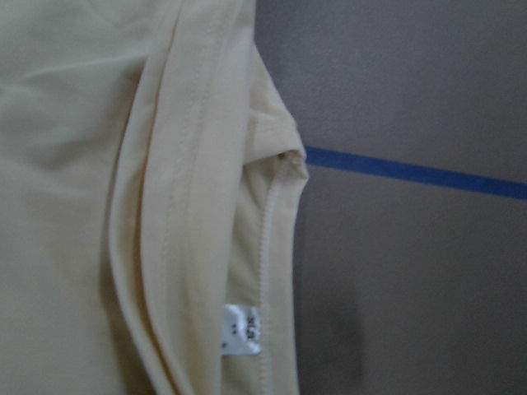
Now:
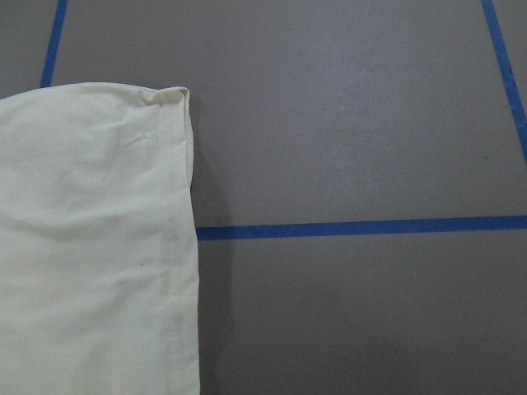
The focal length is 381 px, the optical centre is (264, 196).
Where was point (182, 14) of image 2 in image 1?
out of view
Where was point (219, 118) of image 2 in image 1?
[340, 12]
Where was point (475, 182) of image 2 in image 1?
out of view
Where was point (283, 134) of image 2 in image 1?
[420, 53]
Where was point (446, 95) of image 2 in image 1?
out of view
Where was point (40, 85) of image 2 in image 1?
out of view
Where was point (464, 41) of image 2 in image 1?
out of view
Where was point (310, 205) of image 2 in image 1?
[452, 149]
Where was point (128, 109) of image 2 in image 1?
out of view
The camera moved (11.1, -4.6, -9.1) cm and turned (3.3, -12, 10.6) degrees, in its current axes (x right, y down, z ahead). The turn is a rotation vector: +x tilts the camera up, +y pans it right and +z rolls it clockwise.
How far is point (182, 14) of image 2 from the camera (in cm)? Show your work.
Match in image 1: out of view, so can't triangulate
Depth by eye ≈ 35.8 cm
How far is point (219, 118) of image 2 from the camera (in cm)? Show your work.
Match in image 1: (340, 12)
Lens distortion: small
With the camera's turn undone = (340, 12) rotated by (-3.3, 12, -10.6) degrees = (389, 10)
Shift in x = 389 − 219 = 170 px
Pixels from centre = 389 − 264 = 125 px
Depth = (focal length × move right − pixels from centre × move ahead) / shift = (381 × 11.1 − 125 × (-9.1)) / 170 = (4229.1 − (-1137.5)) / 170 = 5366.6 / 170 = 31.6 cm
